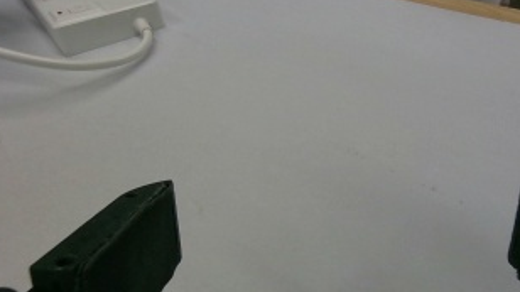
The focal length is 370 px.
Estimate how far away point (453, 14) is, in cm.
34.3
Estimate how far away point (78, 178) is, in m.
0.198
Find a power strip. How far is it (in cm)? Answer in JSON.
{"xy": [85, 2], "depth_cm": 31.3}
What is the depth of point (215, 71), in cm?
27.5
